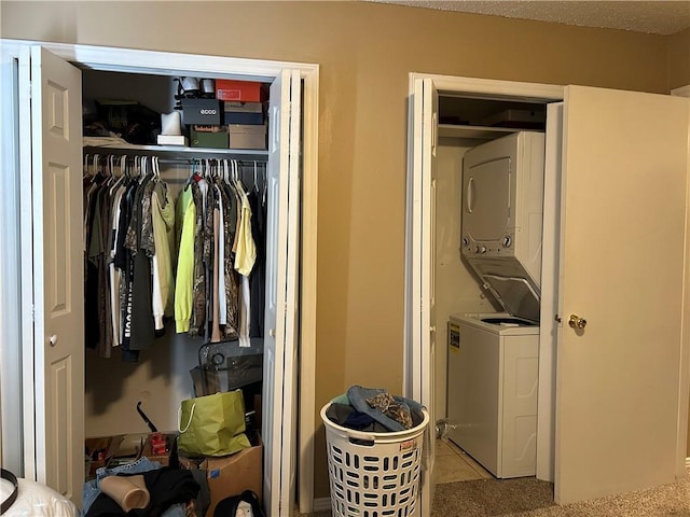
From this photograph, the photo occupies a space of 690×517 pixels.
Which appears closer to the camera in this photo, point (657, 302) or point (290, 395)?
point (290, 395)

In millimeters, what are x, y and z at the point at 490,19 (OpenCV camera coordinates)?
(714, -1175, 2570)

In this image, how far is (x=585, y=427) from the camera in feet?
8.51

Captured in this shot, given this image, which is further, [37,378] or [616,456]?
[616,456]

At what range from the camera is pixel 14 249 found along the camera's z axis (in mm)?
2084

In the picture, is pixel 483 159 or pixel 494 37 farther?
pixel 483 159

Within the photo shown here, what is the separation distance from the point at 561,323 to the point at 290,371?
1.33 m

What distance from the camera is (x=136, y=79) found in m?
3.12

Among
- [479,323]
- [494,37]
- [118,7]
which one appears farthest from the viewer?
[479,323]

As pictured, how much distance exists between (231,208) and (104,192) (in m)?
0.66

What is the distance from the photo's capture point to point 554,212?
9.02 feet

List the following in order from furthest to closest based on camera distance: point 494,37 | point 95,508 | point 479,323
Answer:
point 479,323 > point 494,37 > point 95,508

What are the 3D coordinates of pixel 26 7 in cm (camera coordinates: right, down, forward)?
(-129, -102, 211)

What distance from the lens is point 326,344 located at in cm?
249

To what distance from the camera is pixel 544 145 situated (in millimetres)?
2820

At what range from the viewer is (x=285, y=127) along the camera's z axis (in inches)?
85.2

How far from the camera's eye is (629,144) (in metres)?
2.59

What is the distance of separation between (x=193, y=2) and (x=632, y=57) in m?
2.25

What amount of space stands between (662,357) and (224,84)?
2.67m

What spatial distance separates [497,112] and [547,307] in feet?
4.55

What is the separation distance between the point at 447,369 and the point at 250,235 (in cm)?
163

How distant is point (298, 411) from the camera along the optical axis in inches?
98.0

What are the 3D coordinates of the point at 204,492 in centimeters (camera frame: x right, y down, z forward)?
(-63, 105, 234)
